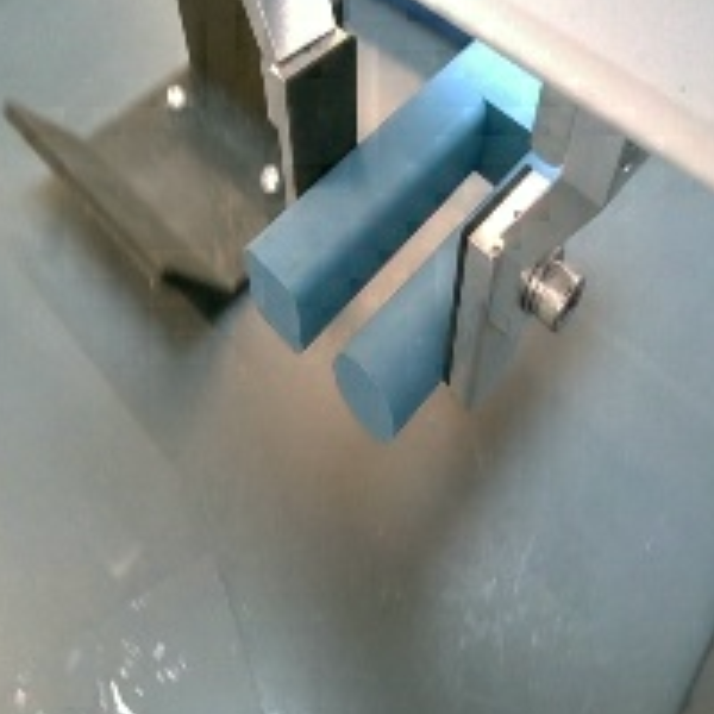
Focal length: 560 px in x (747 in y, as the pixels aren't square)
How far away does the spot at x=180, y=80 sit from the point where this was shot in centimeters?
Answer: 31.8
checking depth order, the spot at x=348, y=444 or the spot at x=362, y=198 nearer the camera?
Answer: spot at x=362, y=198
I'd like the distance from the camera to the spot at x=262, y=37. (Unit: centimeters)
Answer: 13.2
What's the depth of the spot at x=615, y=508 in this frame in centimeters?
Answer: 20.3
Depth reading at the spot at x=315, y=683 in centimeters?
Answer: 17.7
Camera-to-spot at x=401, y=240 range in centimeters?
Answer: 15.4
